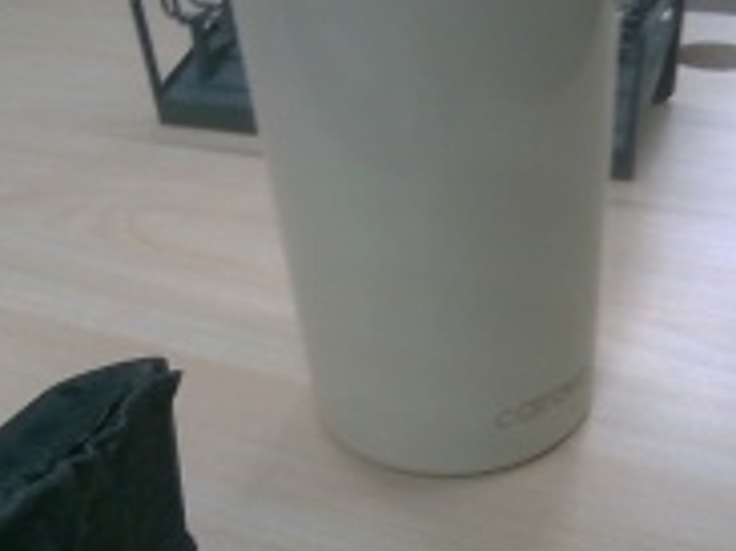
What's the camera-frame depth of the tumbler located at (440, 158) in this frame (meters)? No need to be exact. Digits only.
0.17
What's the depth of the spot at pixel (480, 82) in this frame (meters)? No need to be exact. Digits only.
0.16
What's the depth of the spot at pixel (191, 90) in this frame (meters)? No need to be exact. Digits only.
0.43
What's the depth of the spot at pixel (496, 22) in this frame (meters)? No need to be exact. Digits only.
0.16
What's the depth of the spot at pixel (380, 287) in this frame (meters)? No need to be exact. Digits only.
0.19
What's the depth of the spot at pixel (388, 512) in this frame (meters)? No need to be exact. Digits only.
0.21
